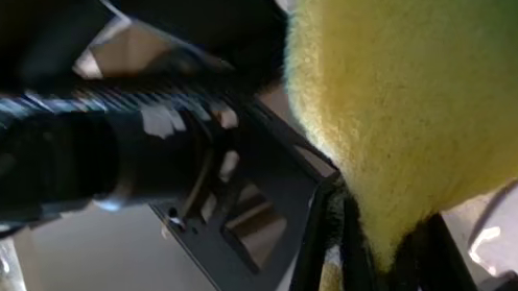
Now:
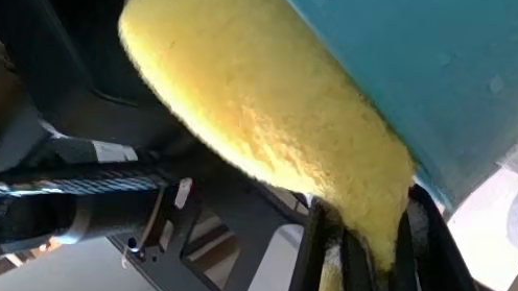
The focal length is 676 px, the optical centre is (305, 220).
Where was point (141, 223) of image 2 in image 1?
[183, 194]
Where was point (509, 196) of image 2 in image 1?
out of view
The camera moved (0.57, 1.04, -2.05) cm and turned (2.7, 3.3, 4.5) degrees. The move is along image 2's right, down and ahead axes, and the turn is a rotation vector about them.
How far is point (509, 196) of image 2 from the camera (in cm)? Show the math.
In image 1: out of view, so can't triangulate
Estimated depth ≈ 109.3 cm
